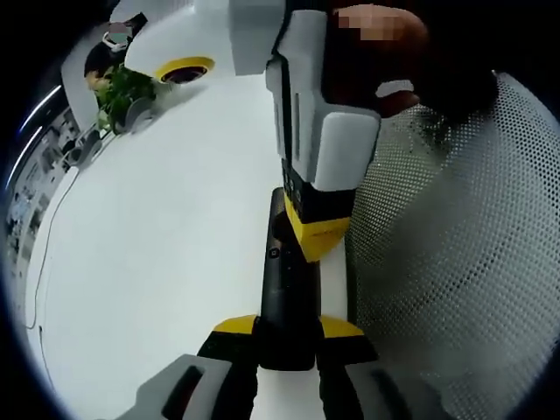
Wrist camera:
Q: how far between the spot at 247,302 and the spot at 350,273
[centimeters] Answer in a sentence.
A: The spot at 247,302 and the spot at 350,273 are 8.4 cm apart.
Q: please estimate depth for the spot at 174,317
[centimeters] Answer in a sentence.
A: Looking through the camera, the spot at 174,317 is about 12.0 cm away.
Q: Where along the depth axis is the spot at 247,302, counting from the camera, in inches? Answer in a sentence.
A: The range from the camera to the spot at 247,302 is 5.1 in.
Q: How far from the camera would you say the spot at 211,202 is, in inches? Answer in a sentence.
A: The spot at 211,202 is at a depth of 7.1 in.
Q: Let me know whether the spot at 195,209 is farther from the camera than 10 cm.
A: yes
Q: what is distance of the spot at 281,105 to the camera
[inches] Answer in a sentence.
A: Along the camera's viewing axis, the spot at 281,105 is 3.2 in out.
